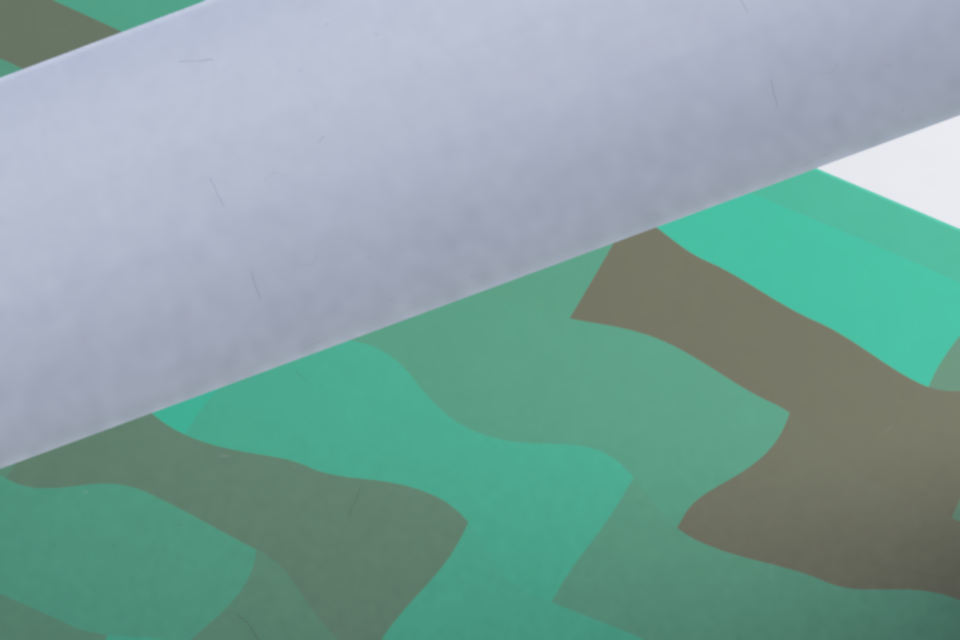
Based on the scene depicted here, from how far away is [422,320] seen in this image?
0.990 meters

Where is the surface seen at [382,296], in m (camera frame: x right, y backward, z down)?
(-0.016, -0.575, -0.004)

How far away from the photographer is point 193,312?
56.8cm

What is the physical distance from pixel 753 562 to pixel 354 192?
0.412m

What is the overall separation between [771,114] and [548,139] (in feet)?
0.121

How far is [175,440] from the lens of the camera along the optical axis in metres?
0.974

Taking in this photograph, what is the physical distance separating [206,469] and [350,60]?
0.420 meters

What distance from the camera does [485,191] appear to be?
0.564 meters

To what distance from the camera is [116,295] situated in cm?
56.5

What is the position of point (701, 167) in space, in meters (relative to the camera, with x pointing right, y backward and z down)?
(0.036, -0.570, -0.025)

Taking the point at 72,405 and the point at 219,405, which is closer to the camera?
the point at 72,405

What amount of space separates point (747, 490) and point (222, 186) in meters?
0.424

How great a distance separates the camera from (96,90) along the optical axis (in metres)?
0.571

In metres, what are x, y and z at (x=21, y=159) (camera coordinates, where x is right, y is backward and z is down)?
(-0.075, -0.567, -0.026)

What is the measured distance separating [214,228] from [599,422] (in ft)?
1.383

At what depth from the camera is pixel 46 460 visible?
0.971 metres

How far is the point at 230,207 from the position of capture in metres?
0.562

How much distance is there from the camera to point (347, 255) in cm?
56.6

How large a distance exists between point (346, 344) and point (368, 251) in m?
0.421

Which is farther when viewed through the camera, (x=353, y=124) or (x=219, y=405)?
(x=219, y=405)

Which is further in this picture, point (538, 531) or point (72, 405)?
point (538, 531)
